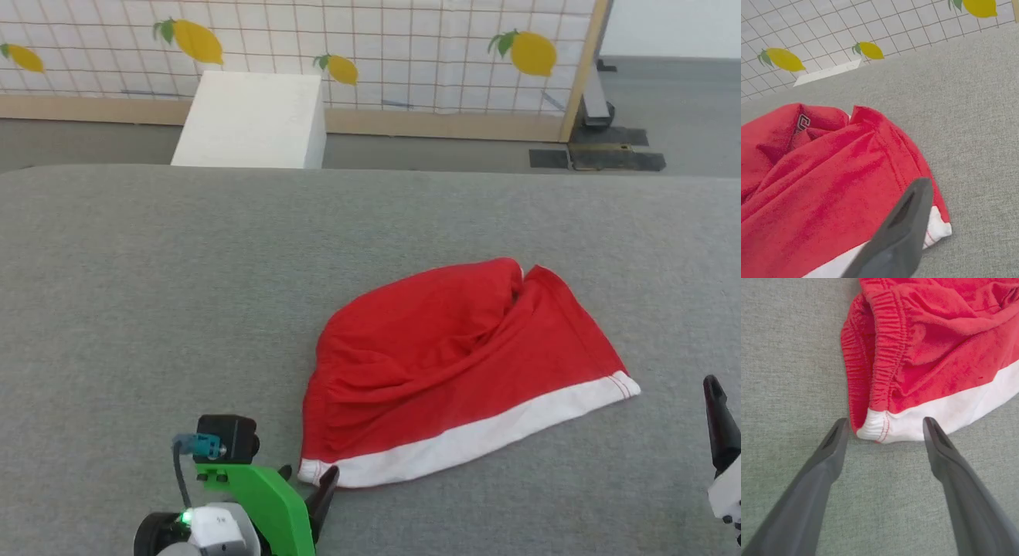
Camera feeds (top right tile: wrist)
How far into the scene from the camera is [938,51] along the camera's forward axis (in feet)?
1.240

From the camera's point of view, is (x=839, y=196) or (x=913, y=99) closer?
(x=839, y=196)

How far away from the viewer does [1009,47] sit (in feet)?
1.020

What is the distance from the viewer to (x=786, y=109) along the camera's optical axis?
0.277 meters

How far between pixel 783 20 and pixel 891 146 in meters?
0.815

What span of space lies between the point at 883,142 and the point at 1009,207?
118 mm

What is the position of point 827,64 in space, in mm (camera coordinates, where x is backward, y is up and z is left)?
(-1038, 219, 142)

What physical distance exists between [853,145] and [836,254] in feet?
0.275

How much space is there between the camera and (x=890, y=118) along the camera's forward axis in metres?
0.304

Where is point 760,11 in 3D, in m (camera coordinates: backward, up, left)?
(-0.962, 0.329, 0.296)

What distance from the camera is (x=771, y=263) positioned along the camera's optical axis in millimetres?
228

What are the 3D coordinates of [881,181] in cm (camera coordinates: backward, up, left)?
(-24.5, -3.2, -0.2)

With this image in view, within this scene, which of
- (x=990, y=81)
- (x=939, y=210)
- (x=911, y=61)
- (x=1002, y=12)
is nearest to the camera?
(x=939, y=210)

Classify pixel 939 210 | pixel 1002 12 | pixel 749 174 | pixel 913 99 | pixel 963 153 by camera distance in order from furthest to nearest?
pixel 1002 12
pixel 913 99
pixel 749 174
pixel 963 153
pixel 939 210

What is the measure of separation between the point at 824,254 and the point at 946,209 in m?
0.084

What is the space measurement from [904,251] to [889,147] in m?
0.179

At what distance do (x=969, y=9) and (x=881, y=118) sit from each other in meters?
0.657

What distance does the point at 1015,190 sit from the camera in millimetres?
187

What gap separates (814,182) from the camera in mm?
246

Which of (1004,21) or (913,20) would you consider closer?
(1004,21)

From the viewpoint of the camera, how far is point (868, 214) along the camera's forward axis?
0.753ft

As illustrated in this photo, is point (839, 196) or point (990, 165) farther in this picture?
point (839, 196)

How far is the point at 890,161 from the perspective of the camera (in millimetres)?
252
